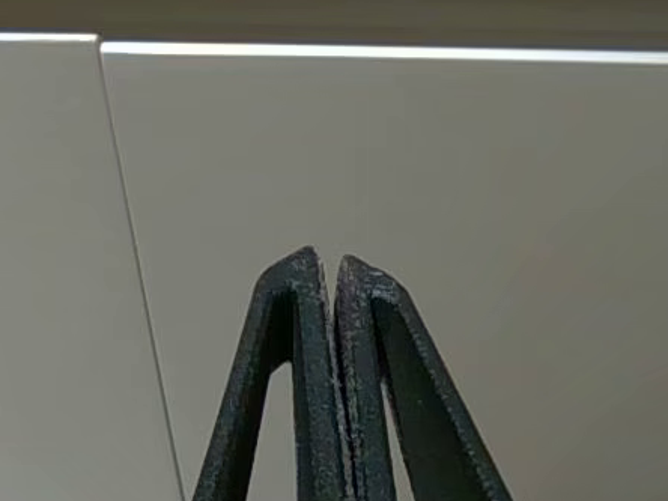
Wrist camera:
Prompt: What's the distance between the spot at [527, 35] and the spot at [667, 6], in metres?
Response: Somewhere around 0.04 m.

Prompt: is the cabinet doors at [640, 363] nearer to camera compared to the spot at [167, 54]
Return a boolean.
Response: False

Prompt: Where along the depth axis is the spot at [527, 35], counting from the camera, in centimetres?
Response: Depth: 29 cm.

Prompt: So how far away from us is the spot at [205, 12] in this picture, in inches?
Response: Looks like 11 in.

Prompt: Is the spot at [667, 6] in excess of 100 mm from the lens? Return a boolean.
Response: True

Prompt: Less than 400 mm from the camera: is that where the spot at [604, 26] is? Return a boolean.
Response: True

